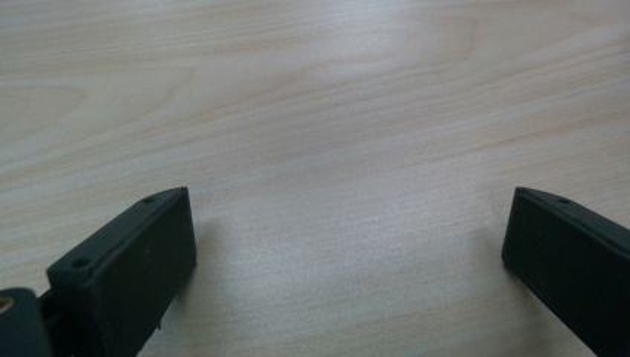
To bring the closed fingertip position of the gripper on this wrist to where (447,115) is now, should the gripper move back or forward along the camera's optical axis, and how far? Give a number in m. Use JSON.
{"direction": "forward", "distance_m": 0.026}

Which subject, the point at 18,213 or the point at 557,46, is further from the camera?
the point at 557,46

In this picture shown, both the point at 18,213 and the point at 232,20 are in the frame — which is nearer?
the point at 18,213

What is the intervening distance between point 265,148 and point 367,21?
85mm

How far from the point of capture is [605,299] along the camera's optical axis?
0.065 m

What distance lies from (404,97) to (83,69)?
0.478 feet

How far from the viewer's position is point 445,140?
134 mm

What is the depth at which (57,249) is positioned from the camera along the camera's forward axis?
0.379 ft

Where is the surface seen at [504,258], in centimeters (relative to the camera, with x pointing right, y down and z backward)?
(6.2, 2.6, -10.5)

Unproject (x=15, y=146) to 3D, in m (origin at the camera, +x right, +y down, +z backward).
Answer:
(-0.123, -0.013, -0.131)

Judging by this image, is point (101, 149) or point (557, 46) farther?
point (557, 46)

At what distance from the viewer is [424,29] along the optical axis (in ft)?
0.524

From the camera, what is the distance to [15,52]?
148 millimetres

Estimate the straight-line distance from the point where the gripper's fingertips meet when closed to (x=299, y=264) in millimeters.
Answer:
27

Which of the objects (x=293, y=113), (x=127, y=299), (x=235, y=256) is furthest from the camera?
(x=293, y=113)

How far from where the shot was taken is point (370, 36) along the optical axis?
0.515 feet

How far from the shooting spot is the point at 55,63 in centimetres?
14.7

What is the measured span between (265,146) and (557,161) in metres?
0.120

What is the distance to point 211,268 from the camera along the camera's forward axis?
11.3 cm

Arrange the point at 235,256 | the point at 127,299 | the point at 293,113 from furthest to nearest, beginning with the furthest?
1. the point at 293,113
2. the point at 235,256
3. the point at 127,299

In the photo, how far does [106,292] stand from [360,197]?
0.287 feet

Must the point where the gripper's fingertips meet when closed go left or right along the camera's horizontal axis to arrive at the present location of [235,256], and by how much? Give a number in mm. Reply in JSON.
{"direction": "left", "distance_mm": 38}

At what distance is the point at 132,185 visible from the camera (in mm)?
125

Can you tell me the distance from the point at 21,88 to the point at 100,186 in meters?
0.066

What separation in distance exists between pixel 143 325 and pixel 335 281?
0.061 m

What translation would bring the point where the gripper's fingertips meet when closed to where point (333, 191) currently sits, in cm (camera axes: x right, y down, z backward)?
(-0.2, -0.3, -1.2)

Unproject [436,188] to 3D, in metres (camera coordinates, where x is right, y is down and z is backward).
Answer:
(0.047, 0.004, -0.126)
